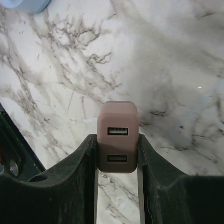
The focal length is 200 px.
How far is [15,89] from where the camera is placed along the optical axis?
34.0cm

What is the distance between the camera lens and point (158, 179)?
0.225 ft

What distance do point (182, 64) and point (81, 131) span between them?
14.4cm

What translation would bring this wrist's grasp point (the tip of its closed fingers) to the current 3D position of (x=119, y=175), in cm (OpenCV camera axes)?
(0.3, 4.9, 7.2)

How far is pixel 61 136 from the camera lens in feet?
0.916

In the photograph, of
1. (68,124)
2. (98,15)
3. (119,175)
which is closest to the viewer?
(98,15)

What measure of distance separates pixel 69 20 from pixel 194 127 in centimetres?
17.6

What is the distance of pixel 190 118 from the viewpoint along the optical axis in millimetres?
158

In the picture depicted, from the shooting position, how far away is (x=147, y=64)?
175mm

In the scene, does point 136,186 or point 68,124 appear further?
point 68,124

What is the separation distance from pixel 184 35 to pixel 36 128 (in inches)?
9.97

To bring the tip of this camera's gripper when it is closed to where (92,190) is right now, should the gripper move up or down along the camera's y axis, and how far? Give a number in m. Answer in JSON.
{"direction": "down", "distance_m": 0.018}

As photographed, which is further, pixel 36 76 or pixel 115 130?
pixel 36 76

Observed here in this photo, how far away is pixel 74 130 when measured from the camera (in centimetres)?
25.7

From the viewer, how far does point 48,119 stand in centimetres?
29.2

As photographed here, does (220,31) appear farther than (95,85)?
No

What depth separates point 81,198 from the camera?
7.8cm

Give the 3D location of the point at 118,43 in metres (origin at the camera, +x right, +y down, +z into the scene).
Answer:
(0.007, -0.064, 0.191)

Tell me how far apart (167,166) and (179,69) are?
3.81 inches

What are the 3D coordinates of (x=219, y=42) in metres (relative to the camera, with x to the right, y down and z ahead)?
(0.075, -0.048, 0.135)

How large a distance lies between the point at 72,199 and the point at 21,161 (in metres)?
0.333

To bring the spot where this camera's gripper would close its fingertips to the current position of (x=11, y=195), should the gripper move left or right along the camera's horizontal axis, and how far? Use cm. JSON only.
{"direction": "left", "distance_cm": 2.4}

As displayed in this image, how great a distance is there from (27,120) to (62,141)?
3.55 inches

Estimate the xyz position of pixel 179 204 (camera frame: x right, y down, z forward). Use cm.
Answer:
(1.2, 1.7, 3.6)

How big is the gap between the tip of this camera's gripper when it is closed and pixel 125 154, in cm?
2.5

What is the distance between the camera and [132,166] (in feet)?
0.418

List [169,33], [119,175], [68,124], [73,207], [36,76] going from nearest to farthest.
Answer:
[73,207] → [169,33] → [119,175] → [68,124] → [36,76]
